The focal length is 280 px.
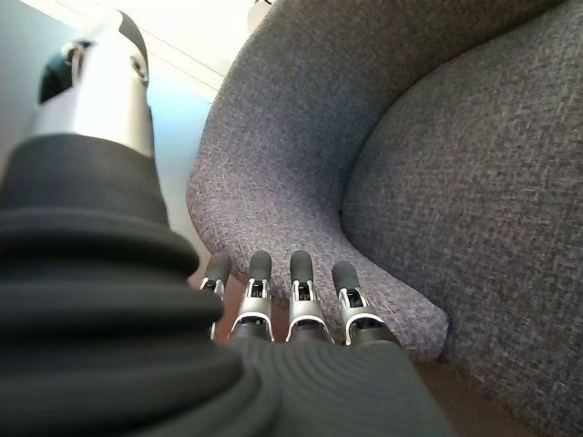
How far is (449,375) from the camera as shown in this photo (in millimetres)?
360

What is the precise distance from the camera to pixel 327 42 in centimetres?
65.9

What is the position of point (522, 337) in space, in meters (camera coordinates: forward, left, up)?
(0.306, -0.265, -0.145)

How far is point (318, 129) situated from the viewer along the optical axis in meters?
0.72

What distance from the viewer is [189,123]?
2.560 feet

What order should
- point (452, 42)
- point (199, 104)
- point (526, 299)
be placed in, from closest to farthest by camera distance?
point (526, 299) < point (452, 42) < point (199, 104)

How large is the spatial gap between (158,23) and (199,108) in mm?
947

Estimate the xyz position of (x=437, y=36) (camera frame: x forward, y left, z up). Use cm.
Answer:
(56.9, -32.6, 31.8)

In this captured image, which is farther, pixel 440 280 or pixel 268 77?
pixel 268 77

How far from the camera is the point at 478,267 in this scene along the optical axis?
1.210ft

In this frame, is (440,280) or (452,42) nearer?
(440,280)

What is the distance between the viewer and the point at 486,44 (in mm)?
527

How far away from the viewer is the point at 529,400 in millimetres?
283

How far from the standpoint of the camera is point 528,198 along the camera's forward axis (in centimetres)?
34.9

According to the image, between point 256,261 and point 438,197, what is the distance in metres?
0.42

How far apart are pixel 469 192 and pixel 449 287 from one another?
5.50 inches

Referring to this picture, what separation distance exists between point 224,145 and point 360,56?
0.37 meters

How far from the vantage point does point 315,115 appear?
72.0 cm

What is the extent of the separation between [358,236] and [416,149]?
20.4cm

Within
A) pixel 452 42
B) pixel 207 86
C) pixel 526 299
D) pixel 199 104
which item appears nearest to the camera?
pixel 526 299

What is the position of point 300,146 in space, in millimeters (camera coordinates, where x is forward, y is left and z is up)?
(720, -75, 138)

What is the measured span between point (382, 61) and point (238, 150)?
0.38 m

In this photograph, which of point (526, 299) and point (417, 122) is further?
point (417, 122)
